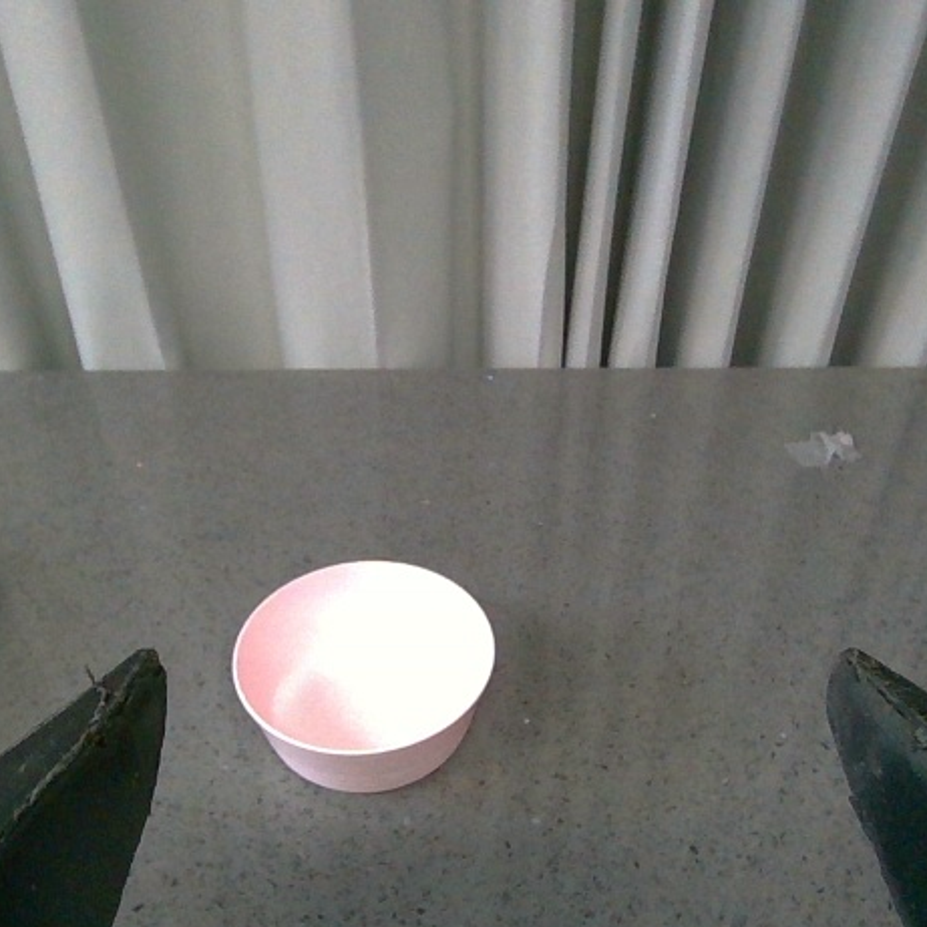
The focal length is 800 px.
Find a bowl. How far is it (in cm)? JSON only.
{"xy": [366, 676], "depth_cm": 41.5}
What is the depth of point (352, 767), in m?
0.334
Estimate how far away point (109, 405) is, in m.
0.660
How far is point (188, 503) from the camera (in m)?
0.544
